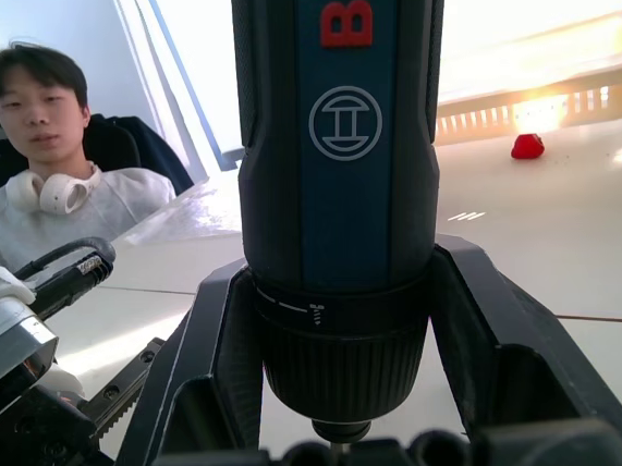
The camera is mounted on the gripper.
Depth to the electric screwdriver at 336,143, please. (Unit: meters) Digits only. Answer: 0.065
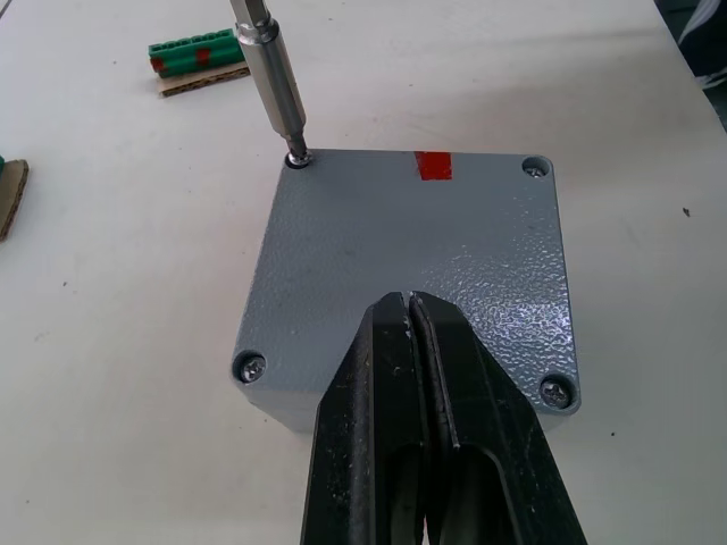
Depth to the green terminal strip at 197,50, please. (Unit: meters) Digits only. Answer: 0.225
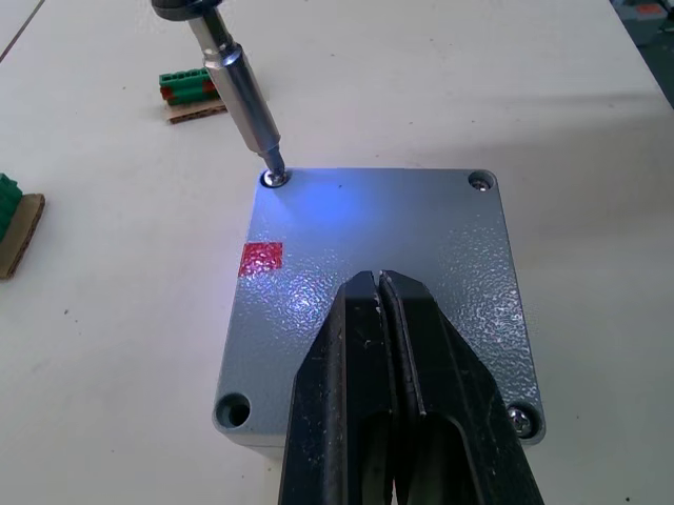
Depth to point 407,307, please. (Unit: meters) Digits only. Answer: 0.075
